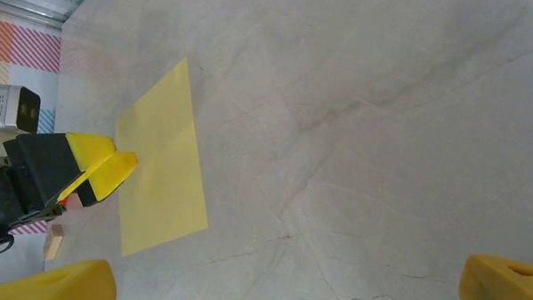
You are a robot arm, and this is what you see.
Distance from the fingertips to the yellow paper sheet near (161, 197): 33 cm.
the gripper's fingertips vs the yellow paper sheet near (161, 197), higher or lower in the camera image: Lower.
